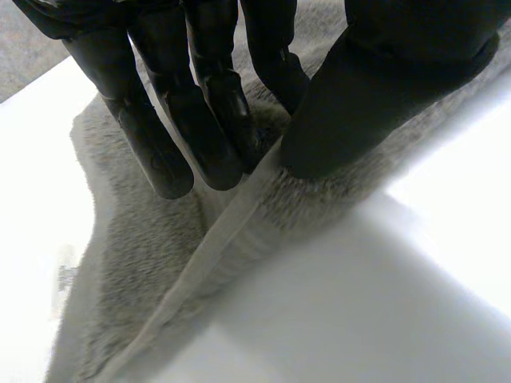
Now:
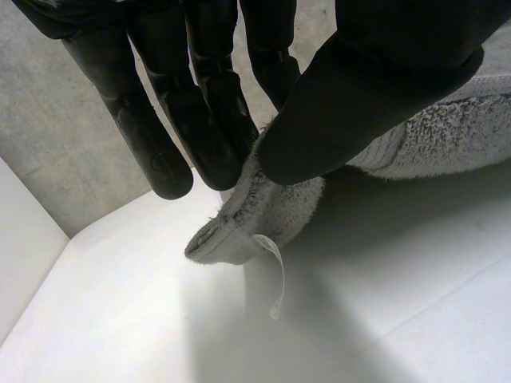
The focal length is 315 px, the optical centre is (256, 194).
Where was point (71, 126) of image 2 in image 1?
out of view
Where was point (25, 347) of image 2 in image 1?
out of view
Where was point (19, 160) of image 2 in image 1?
out of view
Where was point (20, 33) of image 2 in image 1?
out of view
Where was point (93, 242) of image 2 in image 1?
out of view
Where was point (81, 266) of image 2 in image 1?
out of view
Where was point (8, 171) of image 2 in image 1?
out of view
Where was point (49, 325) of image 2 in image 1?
out of view
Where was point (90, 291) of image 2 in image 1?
out of view
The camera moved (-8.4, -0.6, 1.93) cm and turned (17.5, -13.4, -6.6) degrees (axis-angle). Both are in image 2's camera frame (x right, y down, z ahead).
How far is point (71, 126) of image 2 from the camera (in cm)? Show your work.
Same point in image 1: out of view, so can't triangulate
Depth by eye ≈ 56.6 cm
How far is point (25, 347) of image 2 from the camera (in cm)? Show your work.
Same point in image 1: out of view, so can't triangulate
Depth by eye ≈ 31.0 cm
